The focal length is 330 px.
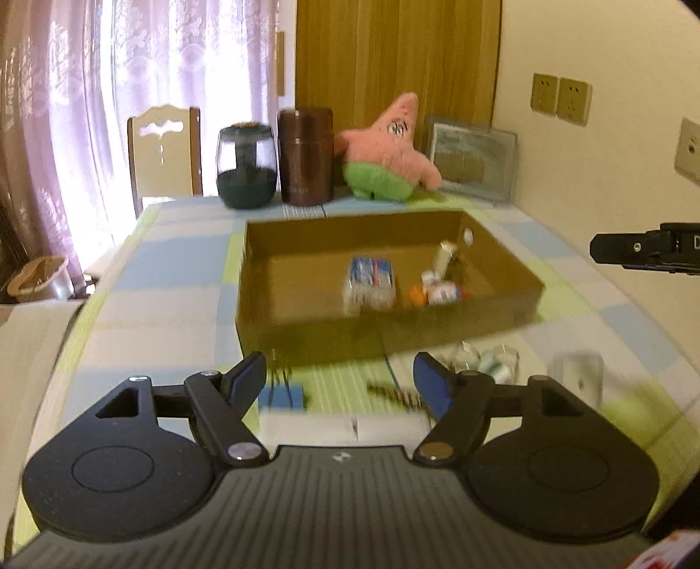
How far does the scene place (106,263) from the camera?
1.043 metres

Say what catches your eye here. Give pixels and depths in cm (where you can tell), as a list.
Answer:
- shallow cardboard box [385, 328]: 30.3 cm
- blue-and-white pack [370, 278]: 37.1 cm
- white plug [444, 258]: 40.9 cm
- clear case [575, 379]
- brown canister [306, 158]: 59.5 cm
- pink star plush [385, 153]: 60.3 cm

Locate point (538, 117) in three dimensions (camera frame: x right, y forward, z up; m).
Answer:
(0.443, 0.571, 0.361)

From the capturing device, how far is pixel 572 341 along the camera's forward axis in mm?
341

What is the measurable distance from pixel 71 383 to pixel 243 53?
4.811ft

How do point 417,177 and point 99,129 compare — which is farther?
point 99,129

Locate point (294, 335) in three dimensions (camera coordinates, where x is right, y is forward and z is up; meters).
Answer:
(-0.042, 0.284, -0.051)

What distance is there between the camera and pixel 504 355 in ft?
1.081

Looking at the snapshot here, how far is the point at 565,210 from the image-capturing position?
55.7 centimetres

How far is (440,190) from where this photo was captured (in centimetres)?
73.2

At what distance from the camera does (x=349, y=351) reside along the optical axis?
312 millimetres

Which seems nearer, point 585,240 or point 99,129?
point 585,240

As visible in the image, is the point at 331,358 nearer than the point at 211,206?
Yes

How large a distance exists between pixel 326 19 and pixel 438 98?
324 millimetres

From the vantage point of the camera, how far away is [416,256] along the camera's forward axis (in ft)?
1.620

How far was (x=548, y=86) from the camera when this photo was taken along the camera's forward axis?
507mm

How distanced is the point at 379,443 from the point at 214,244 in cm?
40.8

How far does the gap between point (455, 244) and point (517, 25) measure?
0.605 meters
